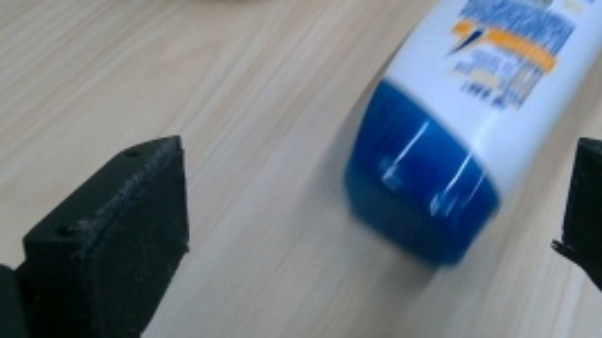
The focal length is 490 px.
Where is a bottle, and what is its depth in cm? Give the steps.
Position in the image: (483, 73)
Edge pixels: (419, 25), (561, 112)
Apparent size = sqrt((561 - 419)^2 + (112 - 25)^2) = 167 px
Physical size: about 5.4 cm
Depth = focal length * physical size / apparent size = 490 * 5.4 / 167 = 15.8 cm
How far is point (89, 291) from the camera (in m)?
0.063
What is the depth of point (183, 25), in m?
0.206
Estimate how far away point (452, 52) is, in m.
0.156
